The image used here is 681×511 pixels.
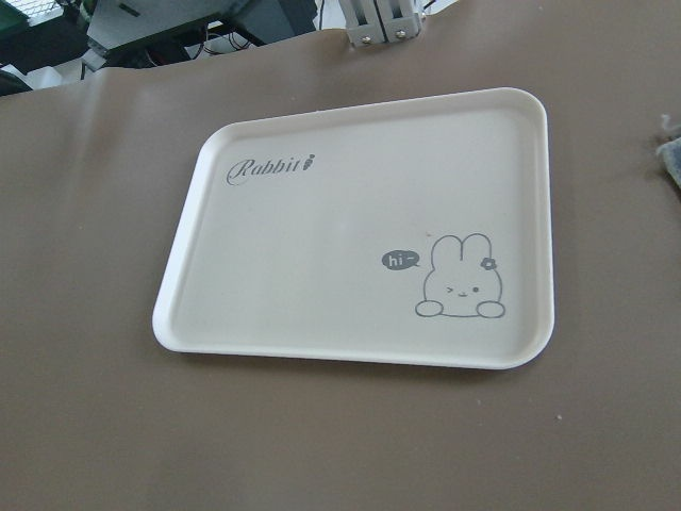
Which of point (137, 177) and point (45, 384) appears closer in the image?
point (45, 384)

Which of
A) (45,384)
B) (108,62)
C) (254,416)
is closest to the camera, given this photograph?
(254,416)

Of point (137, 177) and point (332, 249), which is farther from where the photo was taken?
point (137, 177)

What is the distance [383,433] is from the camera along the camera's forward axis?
32.3 centimetres

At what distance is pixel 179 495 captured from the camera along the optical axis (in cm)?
35.3

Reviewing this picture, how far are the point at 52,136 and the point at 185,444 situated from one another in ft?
1.396

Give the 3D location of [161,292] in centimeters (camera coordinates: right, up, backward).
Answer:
(-15.4, -3.3, -42.0)

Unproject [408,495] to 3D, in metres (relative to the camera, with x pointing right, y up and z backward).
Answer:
(0.041, -0.149, -0.304)

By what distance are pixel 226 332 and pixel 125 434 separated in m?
0.112

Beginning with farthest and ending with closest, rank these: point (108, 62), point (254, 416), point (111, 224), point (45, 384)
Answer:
point (108, 62), point (111, 224), point (45, 384), point (254, 416)

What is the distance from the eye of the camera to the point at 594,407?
0.290 meters

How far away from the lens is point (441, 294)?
0.347 metres

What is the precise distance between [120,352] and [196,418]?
0.102 m

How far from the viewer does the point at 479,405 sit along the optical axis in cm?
31.1

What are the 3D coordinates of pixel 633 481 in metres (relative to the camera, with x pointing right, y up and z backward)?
(0.160, -0.125, -0.269)

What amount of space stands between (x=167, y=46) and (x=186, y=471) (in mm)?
483

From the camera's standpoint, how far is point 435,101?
0.410 metres

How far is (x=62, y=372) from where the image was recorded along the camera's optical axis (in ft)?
1.429

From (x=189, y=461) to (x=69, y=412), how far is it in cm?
13.2

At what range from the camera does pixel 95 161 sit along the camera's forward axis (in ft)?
1.774

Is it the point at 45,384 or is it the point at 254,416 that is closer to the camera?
the point at 254,416

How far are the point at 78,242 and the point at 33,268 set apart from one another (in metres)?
0.057

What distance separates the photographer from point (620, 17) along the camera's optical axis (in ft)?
1.286
